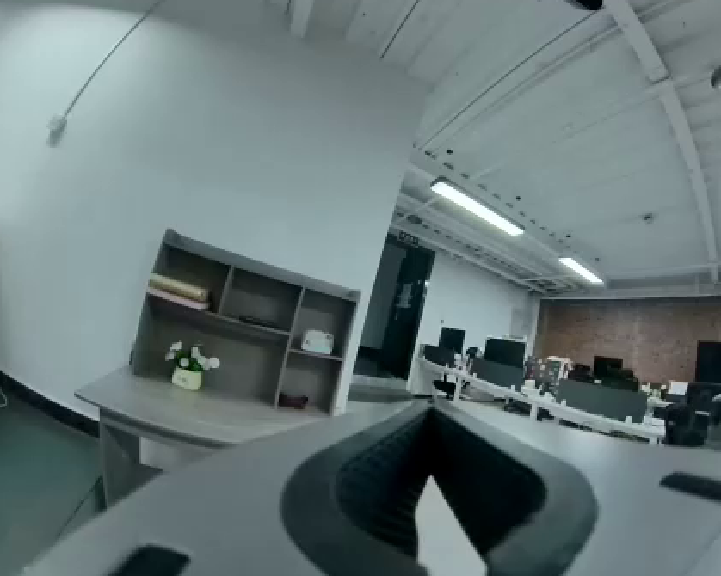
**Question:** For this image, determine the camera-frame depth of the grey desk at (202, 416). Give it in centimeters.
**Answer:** Estimated at 74.8cm.

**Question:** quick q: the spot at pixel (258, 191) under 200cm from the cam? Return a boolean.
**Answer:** True

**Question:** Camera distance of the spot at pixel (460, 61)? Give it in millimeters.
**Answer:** That's 1089mm.

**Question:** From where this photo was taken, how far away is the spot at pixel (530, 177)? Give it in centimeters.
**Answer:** The depth is 180.3cm.

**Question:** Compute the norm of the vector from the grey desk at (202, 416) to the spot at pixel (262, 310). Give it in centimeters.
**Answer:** Estimated: 43.6cm.

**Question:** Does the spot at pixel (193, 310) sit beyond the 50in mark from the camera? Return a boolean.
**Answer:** False

